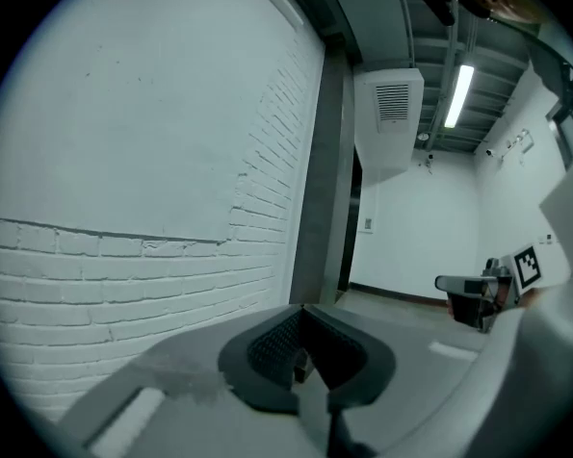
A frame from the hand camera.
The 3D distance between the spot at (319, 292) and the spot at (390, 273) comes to 2332 mm.
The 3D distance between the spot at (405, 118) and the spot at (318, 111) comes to 1271 mm.
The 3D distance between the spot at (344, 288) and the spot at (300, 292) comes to 2055 mm.
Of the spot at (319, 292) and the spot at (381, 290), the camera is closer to the spot at (319, 292).
